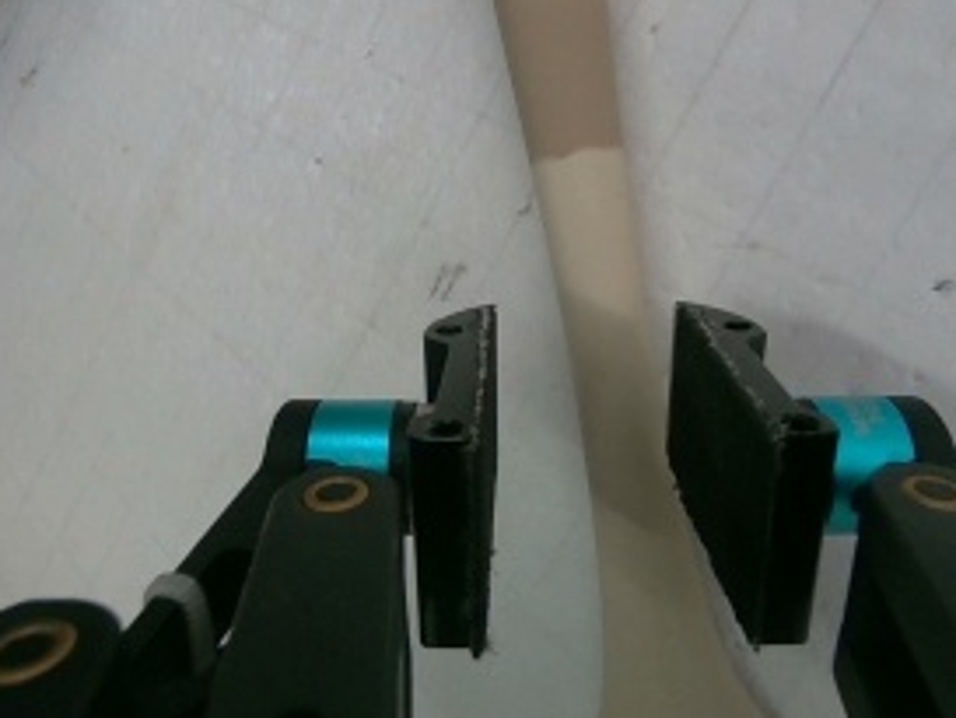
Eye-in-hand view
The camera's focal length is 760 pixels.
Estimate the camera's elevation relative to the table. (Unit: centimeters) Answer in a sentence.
The camera is at 11.7 cm.
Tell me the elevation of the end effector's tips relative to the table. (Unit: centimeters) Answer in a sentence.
The drop is 1.6 cm.
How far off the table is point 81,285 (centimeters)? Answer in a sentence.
Its height is 0.0 cm.
